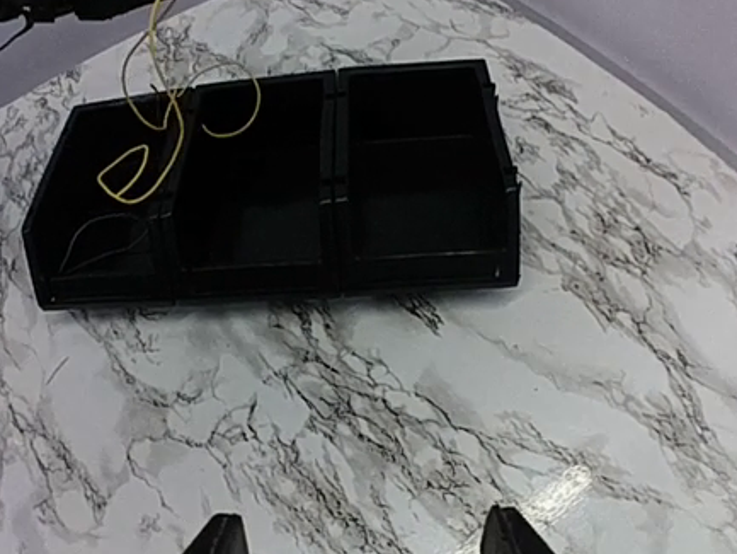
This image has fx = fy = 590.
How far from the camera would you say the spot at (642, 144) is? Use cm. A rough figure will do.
Judging by eye, the spot at (642, 144) is 49 centimetres from the camera.
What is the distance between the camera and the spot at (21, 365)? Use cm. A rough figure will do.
The picture puts the spot at (21, 365) at a depth of 42 centimetres.
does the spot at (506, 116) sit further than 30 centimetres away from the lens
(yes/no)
Yes
